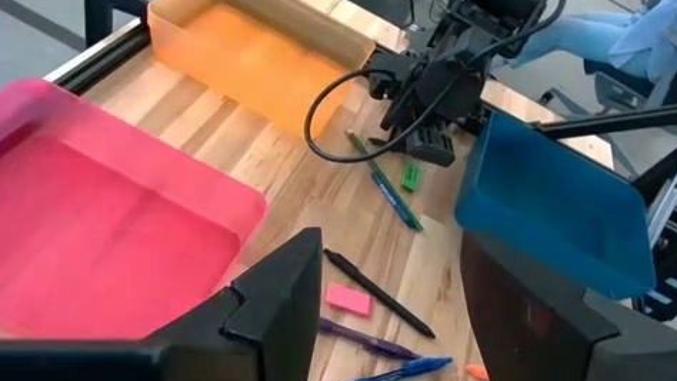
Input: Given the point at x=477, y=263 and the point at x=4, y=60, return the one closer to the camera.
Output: I'd say the point at x=477, y=263.
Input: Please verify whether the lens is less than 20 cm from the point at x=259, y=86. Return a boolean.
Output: false
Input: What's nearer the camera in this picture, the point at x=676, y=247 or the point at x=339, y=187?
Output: I'd say the point at x=339, y=187.
